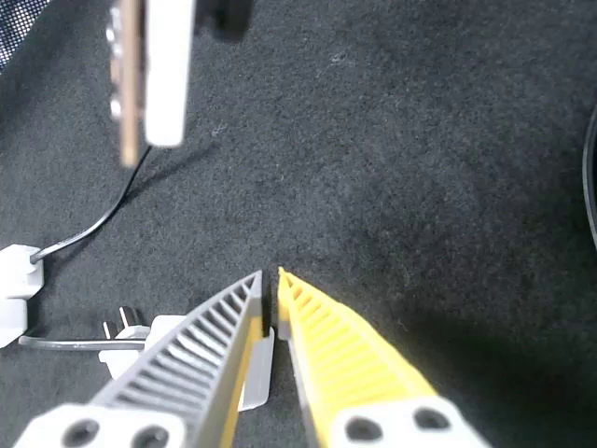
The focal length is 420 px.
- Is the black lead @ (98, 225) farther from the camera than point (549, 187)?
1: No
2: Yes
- 2
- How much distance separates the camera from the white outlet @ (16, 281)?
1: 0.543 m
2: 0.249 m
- 2
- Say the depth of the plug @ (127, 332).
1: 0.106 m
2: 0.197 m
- 2
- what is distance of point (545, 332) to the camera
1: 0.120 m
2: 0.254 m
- 1
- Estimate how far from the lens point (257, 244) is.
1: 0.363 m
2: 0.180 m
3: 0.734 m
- 2
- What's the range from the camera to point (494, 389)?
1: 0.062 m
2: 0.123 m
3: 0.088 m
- 2
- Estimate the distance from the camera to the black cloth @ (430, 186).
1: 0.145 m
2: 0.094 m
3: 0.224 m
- 1
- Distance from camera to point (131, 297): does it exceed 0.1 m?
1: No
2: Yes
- 2
